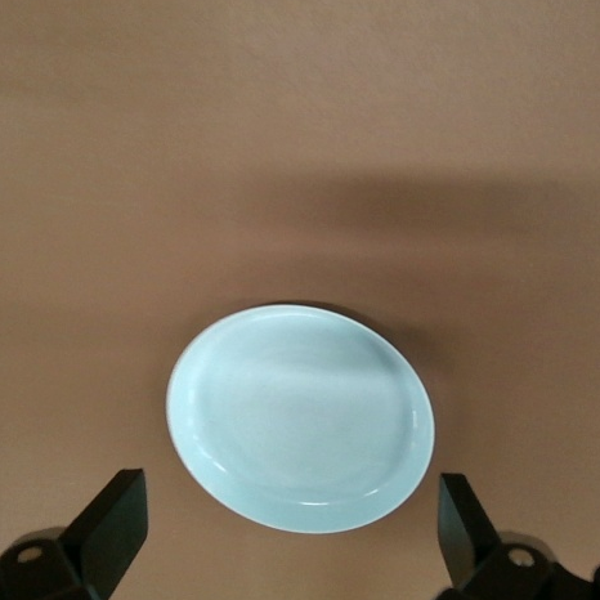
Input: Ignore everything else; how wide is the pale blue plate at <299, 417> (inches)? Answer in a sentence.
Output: The pale blue plate at <299, 417> has a width of 7.4 inches.
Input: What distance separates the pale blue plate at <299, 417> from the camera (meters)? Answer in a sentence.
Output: The pale blue plate at <299, 417> lies at roughly 0.360 meters from the camera.
